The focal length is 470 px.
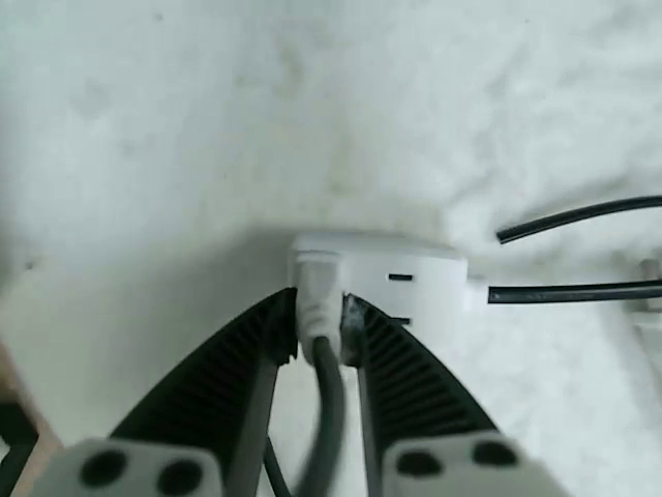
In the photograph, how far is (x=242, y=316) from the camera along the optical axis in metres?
0.123

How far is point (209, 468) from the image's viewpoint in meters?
0.073

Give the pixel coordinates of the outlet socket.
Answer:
(424,283)

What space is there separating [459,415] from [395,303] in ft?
0.187

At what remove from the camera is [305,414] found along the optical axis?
0.517 feet

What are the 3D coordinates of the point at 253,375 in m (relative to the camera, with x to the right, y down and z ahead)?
(-0.019, 0.027, 0.101)

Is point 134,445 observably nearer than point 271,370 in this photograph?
Yes

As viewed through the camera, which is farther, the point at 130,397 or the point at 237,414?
the point at 130,397

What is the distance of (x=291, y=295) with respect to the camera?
0.134 m

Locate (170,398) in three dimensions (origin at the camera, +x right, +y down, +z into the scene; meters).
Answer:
(-0.034, 0.030, 0.093)

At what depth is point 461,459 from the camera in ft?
0.252

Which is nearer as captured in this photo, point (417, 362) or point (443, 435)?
point (443, 435)

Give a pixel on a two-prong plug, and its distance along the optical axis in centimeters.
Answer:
[312,283], 13.1 centimeters

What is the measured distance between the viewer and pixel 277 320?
12.4cm

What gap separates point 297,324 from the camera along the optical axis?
12.8cm

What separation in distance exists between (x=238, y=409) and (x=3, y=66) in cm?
13.8

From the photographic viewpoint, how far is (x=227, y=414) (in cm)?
8.9
